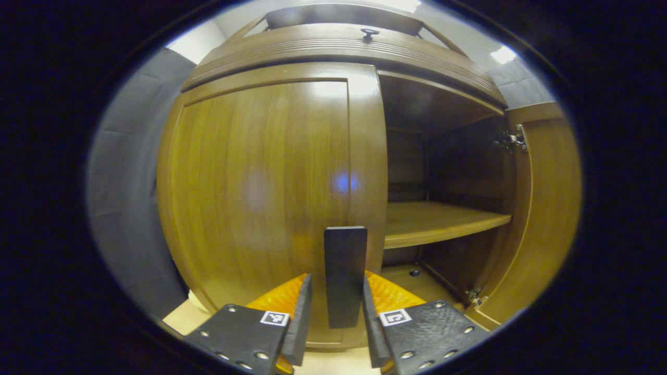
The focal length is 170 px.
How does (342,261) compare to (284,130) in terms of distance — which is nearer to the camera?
(342,261)

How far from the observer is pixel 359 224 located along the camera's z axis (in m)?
0.146

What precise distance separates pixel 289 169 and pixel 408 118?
1.089 ft

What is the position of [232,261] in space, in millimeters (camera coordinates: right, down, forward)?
(-112, 91, 147)

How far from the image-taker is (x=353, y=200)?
14.7 centimetres

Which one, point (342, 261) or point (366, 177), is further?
point (366, 177)

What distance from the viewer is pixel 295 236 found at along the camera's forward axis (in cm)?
14.8

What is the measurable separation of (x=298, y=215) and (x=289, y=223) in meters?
0.013

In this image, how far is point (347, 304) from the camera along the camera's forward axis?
0.111m

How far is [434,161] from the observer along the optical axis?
45.5 centimetres

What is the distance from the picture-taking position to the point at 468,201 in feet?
1.000

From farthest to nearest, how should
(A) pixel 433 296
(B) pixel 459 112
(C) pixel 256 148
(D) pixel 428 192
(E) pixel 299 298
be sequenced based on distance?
(D) pixel 428 192, (A) pixel 433 296, (B) pixel 459 112, (C) pixel 256 148, (E) pixel 299 298

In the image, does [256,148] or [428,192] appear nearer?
[256,148]

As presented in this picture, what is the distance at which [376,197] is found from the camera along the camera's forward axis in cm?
14.6

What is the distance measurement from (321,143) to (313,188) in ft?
0.151

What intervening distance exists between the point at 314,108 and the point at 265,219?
0.423ft

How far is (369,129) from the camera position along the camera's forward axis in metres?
0.143

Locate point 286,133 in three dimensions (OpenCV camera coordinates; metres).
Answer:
(-0.042, -0.060, 0.141)

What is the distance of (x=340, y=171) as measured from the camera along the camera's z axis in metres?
0.146

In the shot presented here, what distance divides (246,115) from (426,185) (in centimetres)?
55.5

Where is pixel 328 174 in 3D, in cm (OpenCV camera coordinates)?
(-0.4, -1.6, 14.6)

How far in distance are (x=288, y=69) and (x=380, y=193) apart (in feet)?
0.602

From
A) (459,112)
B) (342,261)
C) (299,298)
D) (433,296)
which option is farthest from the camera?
(433,296)
